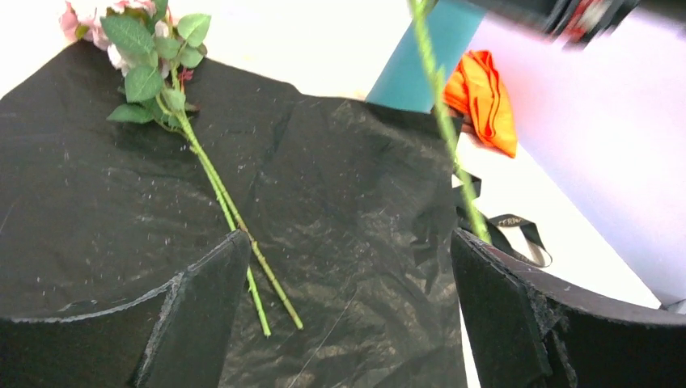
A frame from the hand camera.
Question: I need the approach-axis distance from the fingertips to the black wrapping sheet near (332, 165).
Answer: around 24.9 centimetres

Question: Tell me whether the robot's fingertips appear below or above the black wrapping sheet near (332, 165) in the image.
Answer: below

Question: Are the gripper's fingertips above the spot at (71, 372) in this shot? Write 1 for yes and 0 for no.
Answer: 1

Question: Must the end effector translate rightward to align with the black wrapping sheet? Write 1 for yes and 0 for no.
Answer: 0

